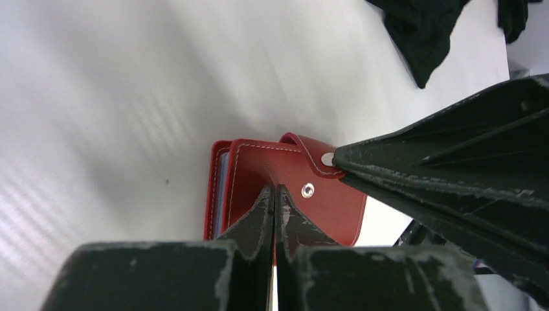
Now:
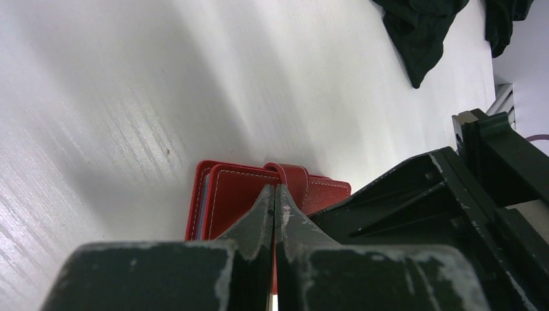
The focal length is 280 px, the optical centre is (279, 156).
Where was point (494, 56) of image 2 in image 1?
[508, 42]
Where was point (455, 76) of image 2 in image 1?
[464, 69]
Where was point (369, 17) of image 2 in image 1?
[368, 18]
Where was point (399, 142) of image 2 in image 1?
hidden
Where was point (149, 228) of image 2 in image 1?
hidden
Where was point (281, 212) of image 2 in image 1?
on the gripper
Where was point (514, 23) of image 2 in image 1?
[529, 6]
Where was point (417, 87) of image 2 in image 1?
[422, 87]
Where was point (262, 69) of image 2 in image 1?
[258, 90]
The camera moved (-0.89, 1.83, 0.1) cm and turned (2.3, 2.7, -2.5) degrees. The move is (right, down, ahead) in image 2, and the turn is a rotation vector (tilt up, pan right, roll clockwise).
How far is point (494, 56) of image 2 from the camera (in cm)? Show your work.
Same point in image 1: (508, 42)
Lens distortion: small
Corrected for the turn = (508, 42) rotated by (-2.3, -2.7, 2.5) degrees = (488, 68)
Disparity in y = 68 - 56 = 12 px
Pixels from centre = 68 - 156 = -88 px
Depth = (focal length · move down - pixels from centre · move ahead) / disparity = (280 · 1.83 - (-88) · 0.1) / 12 = (512.4 - (-8.8)) / 12 = 521.2 / 12 = 43.4 cm
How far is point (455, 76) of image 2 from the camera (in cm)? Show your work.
Same point in image 1: (464, 69)
Lens distortion: small
Corrected for the turn = (464, 69) rotated by (-2.3, -2.7, 2.5) degrees = (447, 91)
Disparity in y = 91 - 76 = 15 px
Pixels from centre = 91 - 156 = -65 px
Depth = (focal length · move down - pixels from centre · move ahead) / disparity = (280 · 1.83 - (-65) · 0.1) / 15 = (512.4 - (-6.5)) / 15 = 518.9 / 15 = 34.6 cm
